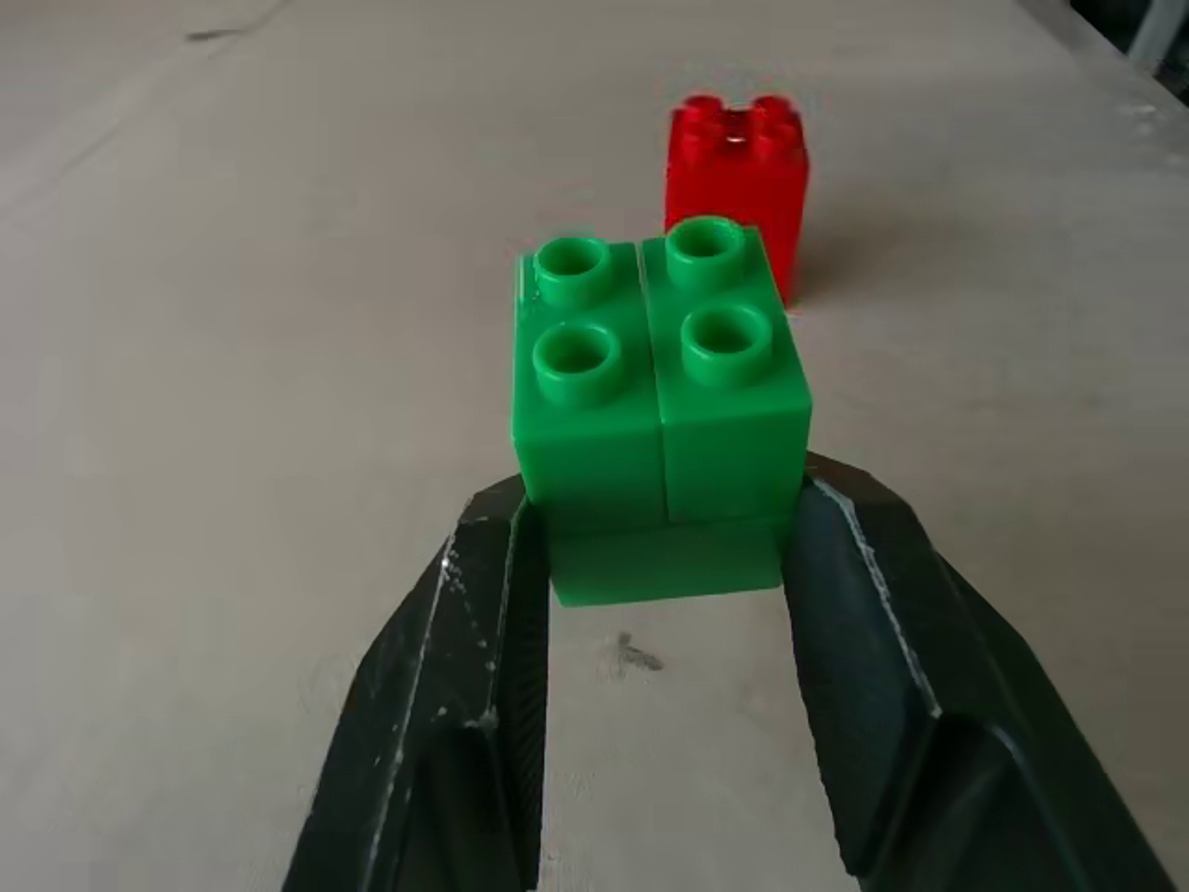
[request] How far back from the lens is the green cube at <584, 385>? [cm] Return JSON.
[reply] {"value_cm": 8.0}
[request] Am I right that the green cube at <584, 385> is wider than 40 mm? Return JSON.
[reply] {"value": false}
